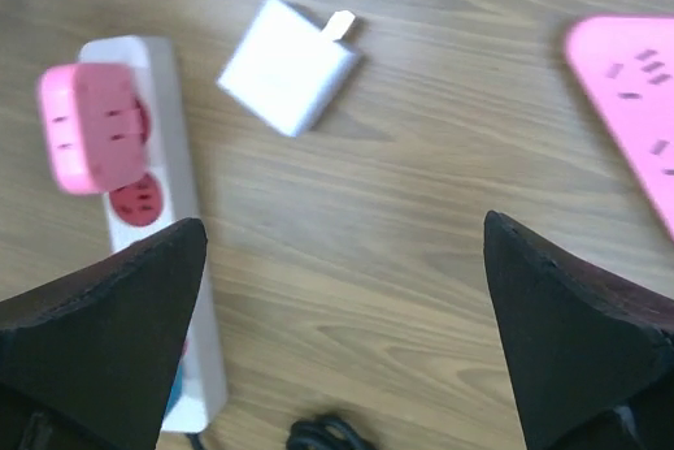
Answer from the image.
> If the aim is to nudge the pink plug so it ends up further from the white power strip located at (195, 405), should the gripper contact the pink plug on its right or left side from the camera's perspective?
Right.
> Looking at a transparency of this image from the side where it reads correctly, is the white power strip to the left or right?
Left.
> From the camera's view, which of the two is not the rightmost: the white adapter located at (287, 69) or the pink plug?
The pink plug.
